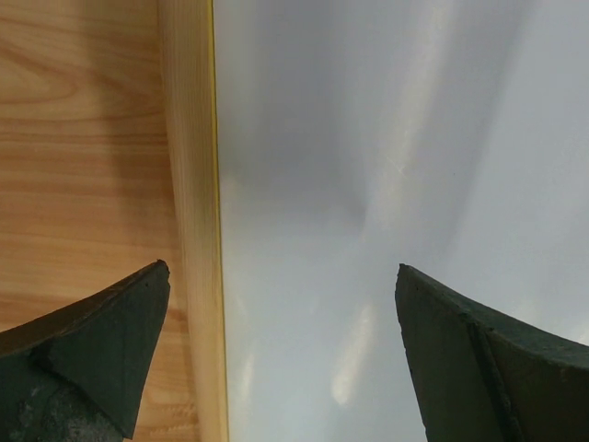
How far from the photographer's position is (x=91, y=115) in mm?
145

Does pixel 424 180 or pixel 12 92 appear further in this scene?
pixel 424 180

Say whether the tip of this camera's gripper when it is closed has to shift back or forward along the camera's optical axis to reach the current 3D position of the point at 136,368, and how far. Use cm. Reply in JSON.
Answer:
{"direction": "back", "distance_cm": 3.3}

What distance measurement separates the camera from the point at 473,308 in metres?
0.102

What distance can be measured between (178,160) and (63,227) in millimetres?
65

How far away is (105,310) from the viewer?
0.095 metres

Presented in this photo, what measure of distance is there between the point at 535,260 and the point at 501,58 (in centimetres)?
10.3

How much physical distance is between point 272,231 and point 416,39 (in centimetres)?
9.3

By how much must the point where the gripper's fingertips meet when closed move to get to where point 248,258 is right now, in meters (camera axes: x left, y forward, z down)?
(0.016, 0.034, -0.002)

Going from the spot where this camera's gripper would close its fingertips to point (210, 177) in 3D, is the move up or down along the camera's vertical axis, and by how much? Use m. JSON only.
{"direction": "up", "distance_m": 0.036}

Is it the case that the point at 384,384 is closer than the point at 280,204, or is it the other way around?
the point at 280,204

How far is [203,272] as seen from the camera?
0.179 m

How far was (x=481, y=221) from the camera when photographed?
0.182 metres

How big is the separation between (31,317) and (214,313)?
94mm

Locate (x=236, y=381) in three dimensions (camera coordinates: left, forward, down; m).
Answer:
(0.034, 0.232, 0.094)

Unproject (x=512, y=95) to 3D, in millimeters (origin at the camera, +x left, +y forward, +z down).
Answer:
(-82, 151, -47)

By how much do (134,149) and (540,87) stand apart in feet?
0.512

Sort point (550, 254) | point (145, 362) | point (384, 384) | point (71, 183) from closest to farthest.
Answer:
point (145, 362), point (71, 183), point (550, 254), point (384, 384)

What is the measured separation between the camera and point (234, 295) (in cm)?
19.6

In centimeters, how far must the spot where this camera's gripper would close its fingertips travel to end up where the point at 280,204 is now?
3.2

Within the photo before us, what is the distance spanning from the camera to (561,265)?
0.199 m

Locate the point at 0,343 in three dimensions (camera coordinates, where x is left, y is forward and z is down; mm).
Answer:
(56, 74, 24)

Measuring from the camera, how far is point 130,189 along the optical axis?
0.162 meters

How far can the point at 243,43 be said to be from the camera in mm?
134

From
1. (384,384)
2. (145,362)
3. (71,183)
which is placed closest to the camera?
(145,362)

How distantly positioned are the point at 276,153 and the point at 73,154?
79 mm

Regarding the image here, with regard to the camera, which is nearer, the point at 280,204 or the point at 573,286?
the point at 280,204
